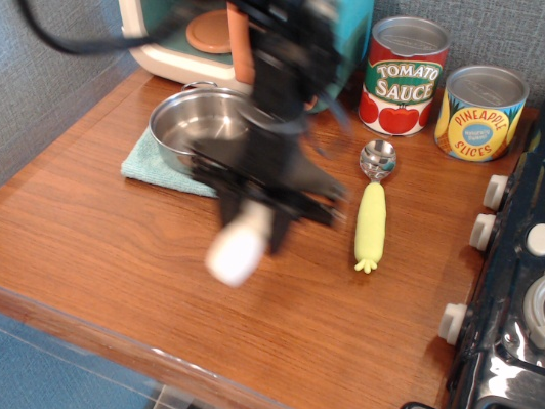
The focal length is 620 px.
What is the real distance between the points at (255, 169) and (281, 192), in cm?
3.0
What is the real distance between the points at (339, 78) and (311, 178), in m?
0.068
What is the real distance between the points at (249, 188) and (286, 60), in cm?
9.8
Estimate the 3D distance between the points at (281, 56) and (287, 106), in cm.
2.5
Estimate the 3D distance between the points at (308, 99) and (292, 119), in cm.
1.3
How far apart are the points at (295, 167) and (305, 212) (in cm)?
2.9
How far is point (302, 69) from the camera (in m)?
0.317
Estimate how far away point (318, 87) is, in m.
0.320
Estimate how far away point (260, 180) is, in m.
0.376
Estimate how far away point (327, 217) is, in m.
0.390
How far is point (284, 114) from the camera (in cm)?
33.5
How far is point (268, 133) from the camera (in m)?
0.340
